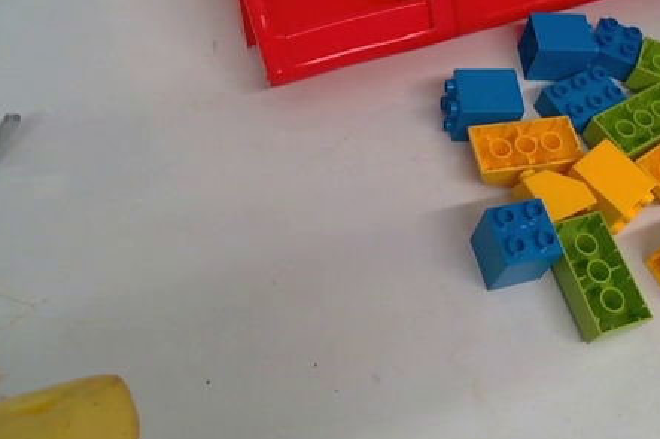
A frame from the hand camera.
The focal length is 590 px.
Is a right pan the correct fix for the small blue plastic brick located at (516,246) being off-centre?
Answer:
Yes
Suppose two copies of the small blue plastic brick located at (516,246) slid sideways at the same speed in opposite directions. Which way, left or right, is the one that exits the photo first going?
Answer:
Right
